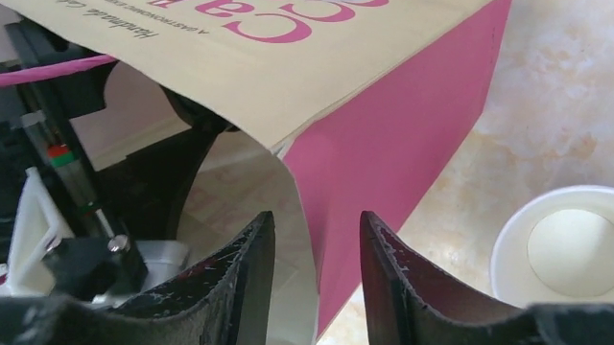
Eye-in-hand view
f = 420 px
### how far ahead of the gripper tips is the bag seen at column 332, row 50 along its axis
5.8 centimetres

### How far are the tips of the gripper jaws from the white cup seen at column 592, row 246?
23.1 centimetres

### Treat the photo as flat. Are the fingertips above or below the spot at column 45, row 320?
above

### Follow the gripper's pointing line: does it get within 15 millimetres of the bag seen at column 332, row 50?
no

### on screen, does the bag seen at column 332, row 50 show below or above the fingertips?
above

